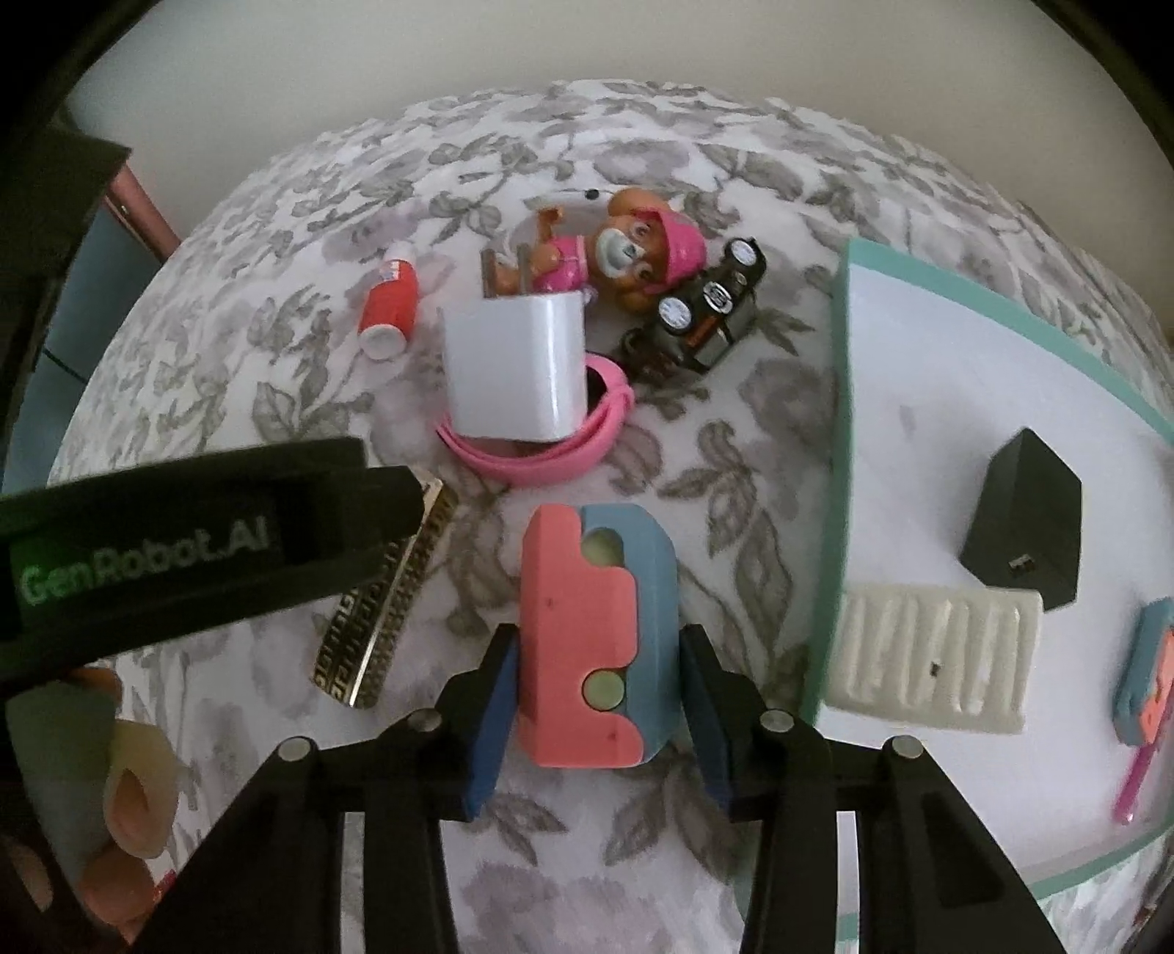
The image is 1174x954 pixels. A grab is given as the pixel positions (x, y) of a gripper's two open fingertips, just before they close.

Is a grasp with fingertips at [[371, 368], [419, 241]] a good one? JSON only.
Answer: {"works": true}

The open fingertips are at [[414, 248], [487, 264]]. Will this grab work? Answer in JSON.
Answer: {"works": false, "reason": "finger_hits_object"}

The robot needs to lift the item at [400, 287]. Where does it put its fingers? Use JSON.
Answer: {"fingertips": [[354, 316], [448, 274]]}

